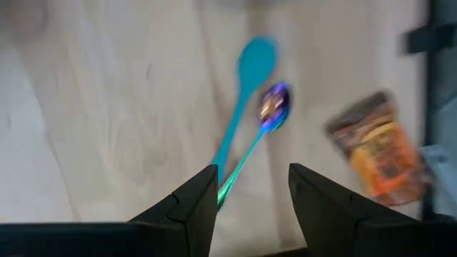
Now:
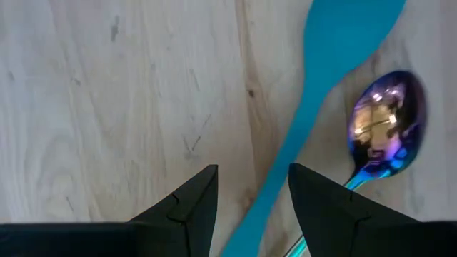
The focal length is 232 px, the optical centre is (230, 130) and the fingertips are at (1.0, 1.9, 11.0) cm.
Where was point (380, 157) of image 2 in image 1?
[273, 120]
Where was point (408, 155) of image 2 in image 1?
[284, 118]
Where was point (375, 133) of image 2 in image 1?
[271, 110]
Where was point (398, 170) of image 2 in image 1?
[279, 126]
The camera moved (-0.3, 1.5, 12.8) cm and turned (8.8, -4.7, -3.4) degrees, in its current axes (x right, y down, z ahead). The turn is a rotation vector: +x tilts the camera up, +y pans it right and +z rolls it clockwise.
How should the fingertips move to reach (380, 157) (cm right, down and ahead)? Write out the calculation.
Same point in image 1: (273, 120)
Lens distortion: small
Corrected for the turn = (273, 120) rotated by (-8.8, 4.7, 3.4) degrees = (293, 159)
Disparity in x = 293 - 380 = -87 px
Pixels from centre = 293 - 230 = 63 px
Depth = (focal length · move right - pixels from centre · move ahead) / disparity = (232 · (-0.3) - 63 · 12.8) / (-87) = (-69.6 - 806.4) / (-87) = -876 / (-87) = 10.1 cm
Right of the camera = (x - centre x) · depth / focal length = (380 - 230) · 10.1 / 232 = 6.5 cm
Down from the camera = (y - centre y) · depth / focal length = (157 - 130) · 10.1 / 232 = 1.2 cm
Offset = (right, down, depth) - fingertips = (6.5, 1.2, 10.1) - (1.0, 1.9, 11.0) = (5.5, -0.7, -0.9) cm
Would the fingertips close on that exact spot? no
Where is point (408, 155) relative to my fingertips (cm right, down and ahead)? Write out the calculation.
Same point in image 1: (284, 118)
Lens distortion: small
Corrected for the turn = (284, 118) rotated by (-8.8, 4.7, 3.4) degrees = (304, 158)
Disparity in x = 304 - 408 = -104 px
Pixels from centre = 304 - 230 = 74 px
Depth = (focal length · move right - pixels from centre · move ahead) / disparity = (232 · (-0.3) - 74 · 12.8) / (-104) = (-69.6 - 947.2) / (-104) = -1016.8 / (-104) = 9.8 cm
Right of the camera = (x - centre x) · depth / focal length = (408 - 230) · 9.8 / 232 = 7.5 cm
Down from the camera = (y - centre y) · depth / focal length = (155 - 130) · 9.8 / 232 = 1.1 cm
Offset = (right, down, depth) - fingertips = (7.5, 1.1, 9.8) - (1.0, 1.9, 11.0) = (6.5, -0.8, -1.2) cm
Would the fingertips close on that exact spot? no
